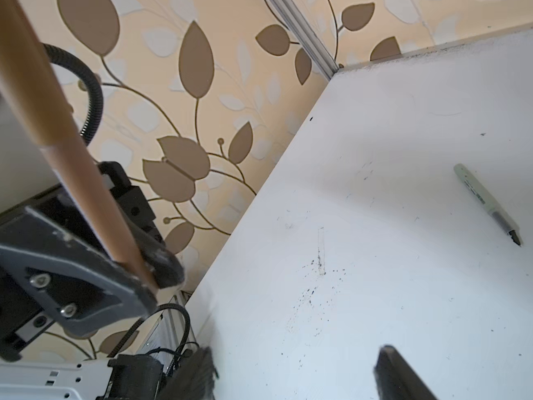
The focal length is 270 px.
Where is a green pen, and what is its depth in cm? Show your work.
Position in the image: (479, 191)
Opposite edges: (455, 165), (517, 235)
Apparent size = √((517 − 455)² + (235 − 165)²) = 94 px
Physical size ≈ 11.1 cm
Distance = focal length × physical size ÷ apparent size = 270 × 11.1 ÷ 94 = 31.9 cm
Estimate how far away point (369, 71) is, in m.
0.641
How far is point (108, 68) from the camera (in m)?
0.581
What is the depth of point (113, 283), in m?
0.120
